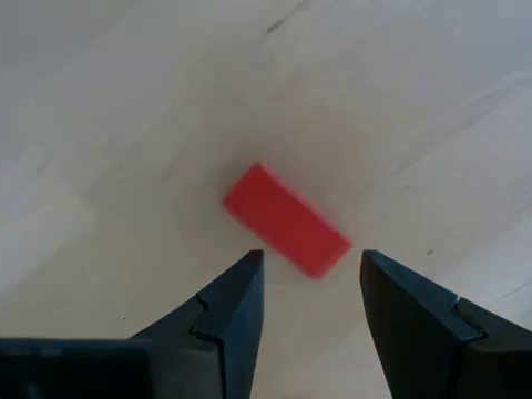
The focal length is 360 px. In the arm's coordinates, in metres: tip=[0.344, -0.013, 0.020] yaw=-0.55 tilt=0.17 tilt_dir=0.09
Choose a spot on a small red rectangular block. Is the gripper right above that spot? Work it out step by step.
Small red rectangular block: pixel (285, 222)
Where the gripper would land: (290, 242)
Gap right in the image: about -0.002 m
Gap up in the image: about 0.008 m
Image right, in the arm's axes = (cos(yaw), sin(yaw)) = (cos(-0.55), sin(-0.55)) = (0.853, -0.523)
Image up, in the arm's axes = (-sin(yaw), cos(yaw)) = (0.523, 0.853)
Move = gap right * image right + gap up * image up = -0.002 * (0.853, -0.523) + 0.008 * (0.523, 0.853) = (0.002, 0.008) m
Goal = tip + move = (0.344, -0.013) + (0.002, 0.008) = (0.346, -0.005) m
Length of the move = sqrt(0.002^2 + 0.008^2) = 0.008 m
Lined up (within 0.02 m)? 0.008 < 0.02, so yes
